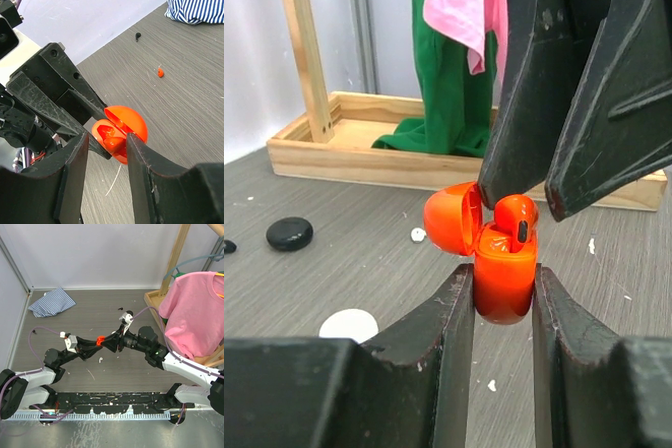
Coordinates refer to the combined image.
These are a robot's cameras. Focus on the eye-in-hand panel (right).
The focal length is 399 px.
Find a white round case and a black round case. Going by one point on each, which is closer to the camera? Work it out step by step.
White round case: pixel (348, 324), depth ≈ 35.6 cm
Black round case: pixel (289, 233), depth ≈ 44.8 cm
Depths: 35.6 < 44.8
Closer: white round case
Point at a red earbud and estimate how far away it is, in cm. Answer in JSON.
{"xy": [515, 219], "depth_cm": 12.5}
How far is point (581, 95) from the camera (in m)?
0.125
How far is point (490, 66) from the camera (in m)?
0.571
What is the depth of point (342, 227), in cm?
49.4
